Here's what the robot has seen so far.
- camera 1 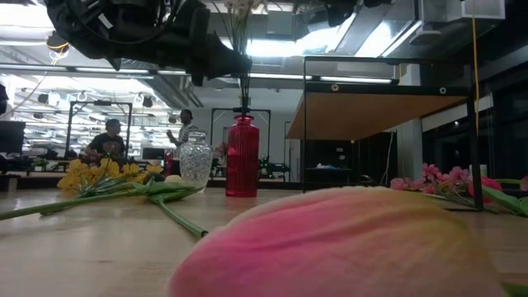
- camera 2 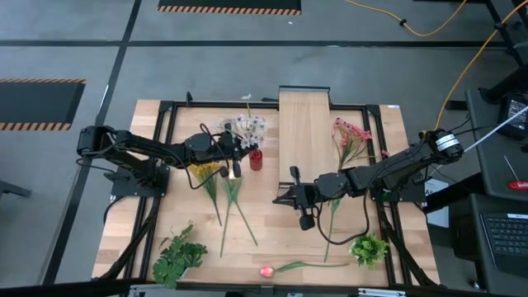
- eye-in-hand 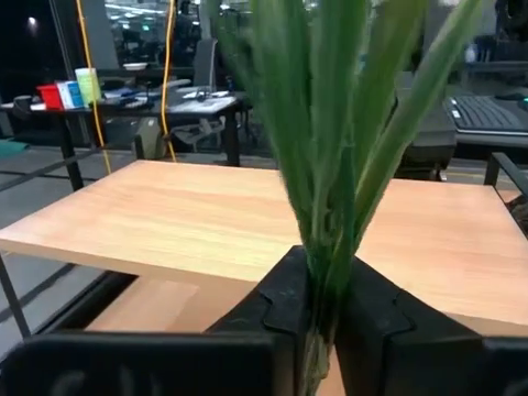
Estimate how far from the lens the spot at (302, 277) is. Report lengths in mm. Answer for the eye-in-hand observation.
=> About 81 millimetres.
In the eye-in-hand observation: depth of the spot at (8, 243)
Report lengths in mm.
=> Depth: 284 millimetres.
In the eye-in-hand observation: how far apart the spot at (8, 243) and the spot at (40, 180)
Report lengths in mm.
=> Just about 3435 millimetres.
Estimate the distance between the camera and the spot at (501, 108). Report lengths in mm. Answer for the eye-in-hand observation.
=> About 936 millimetres from the camera.
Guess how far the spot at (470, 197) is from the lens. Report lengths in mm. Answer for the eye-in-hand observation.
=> It's about 312 millimetres away.
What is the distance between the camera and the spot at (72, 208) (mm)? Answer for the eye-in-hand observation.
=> Close to 328 millimetres.
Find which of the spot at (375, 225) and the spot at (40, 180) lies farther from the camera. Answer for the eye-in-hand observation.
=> The farther one is the spot at (40, 180).
